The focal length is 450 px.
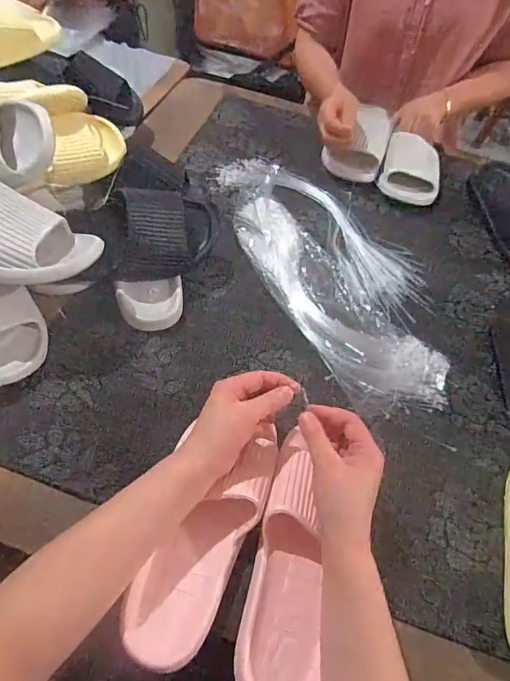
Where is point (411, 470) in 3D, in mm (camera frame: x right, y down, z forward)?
(183, 151, 543)

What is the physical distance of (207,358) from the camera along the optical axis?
0.597 meters

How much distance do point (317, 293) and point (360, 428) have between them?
0.276 m

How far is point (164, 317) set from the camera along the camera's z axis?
1.954 feet

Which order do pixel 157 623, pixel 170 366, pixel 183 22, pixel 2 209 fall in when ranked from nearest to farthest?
1. pixel 157 623
2. pixel 2 209
3. pixel 170 366
4. pixel 183 22

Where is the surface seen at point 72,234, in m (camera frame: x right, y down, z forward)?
(-0.228, -0.132, 0.552)

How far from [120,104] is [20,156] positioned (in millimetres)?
336

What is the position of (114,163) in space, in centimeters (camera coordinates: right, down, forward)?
(-21.2, -26.6, 66.5)

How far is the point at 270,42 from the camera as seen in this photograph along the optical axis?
225.9 cm

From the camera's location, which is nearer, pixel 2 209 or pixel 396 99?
pixel 2 209

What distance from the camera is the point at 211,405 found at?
45.3 centimetres

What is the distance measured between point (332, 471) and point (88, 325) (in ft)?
1.193

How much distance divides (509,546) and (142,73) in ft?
3.628

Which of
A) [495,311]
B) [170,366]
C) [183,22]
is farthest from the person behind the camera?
[183,22]

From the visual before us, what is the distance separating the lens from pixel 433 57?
2.903 feet

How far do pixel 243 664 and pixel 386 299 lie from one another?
50.2 cm

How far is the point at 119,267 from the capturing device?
58.9 cm

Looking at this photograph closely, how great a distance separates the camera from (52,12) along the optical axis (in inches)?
41.53

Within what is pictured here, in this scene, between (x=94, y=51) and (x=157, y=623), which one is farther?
(x=94, y=51)

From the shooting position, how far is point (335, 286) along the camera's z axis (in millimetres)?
692

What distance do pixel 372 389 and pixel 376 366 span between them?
1.26 inches

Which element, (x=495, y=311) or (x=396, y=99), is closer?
(x=495, y=311)

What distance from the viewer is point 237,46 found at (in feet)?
7.537
